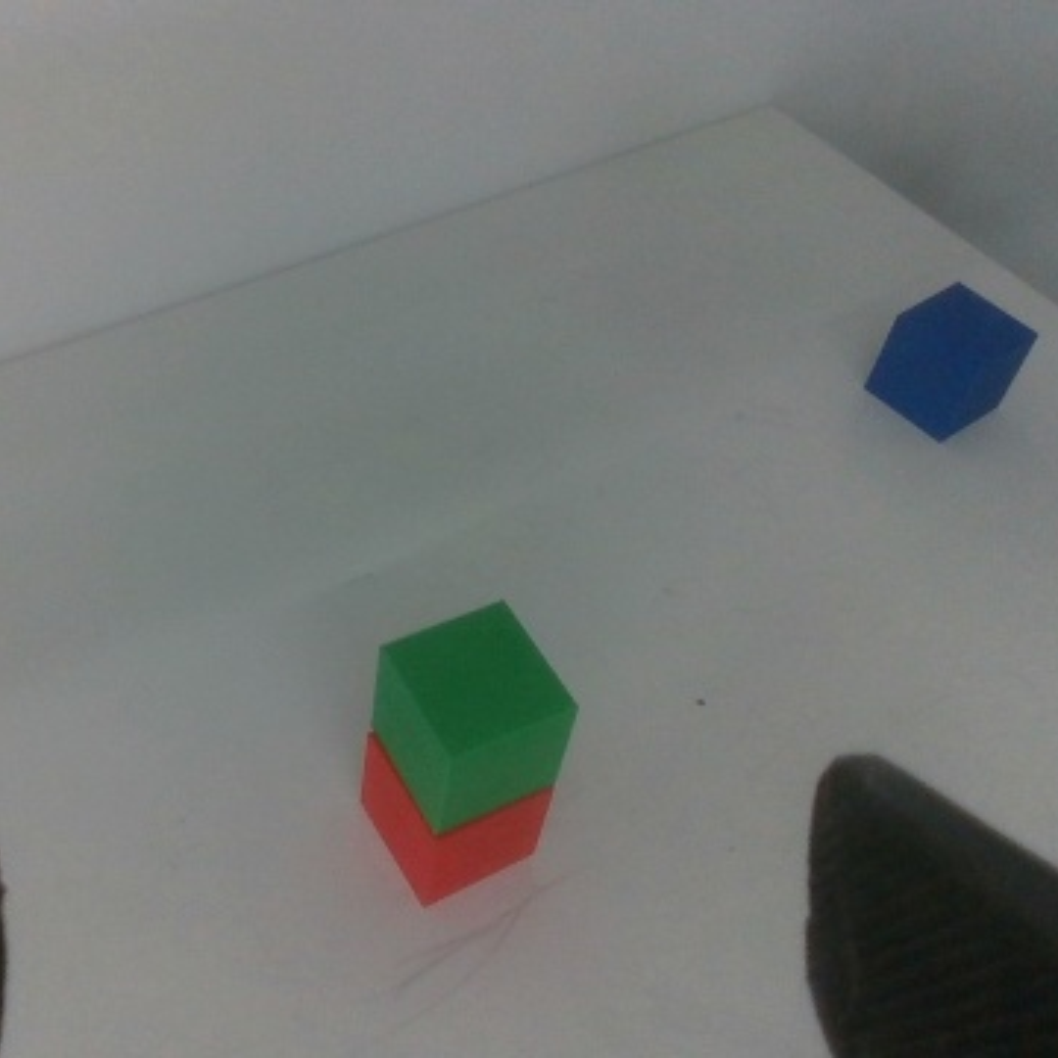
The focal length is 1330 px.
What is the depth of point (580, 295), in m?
0.779
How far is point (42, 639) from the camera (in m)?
0.596
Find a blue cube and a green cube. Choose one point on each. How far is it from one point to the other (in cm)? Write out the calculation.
Blue cube: at (956, 342), depth ≈ 65.9 cm
Green cube: at (474, 706), depth ≈ 44.1 cm
Offset in the image plane ≈ 29.5 cm
Depth offset = 65.9 - 44.1 = 21.8 cm
Straight-line distance = √(offset in the image plane² + depth offset²) = √(29.5² + 21.8²) = 36.7 cm
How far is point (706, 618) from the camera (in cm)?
61.4
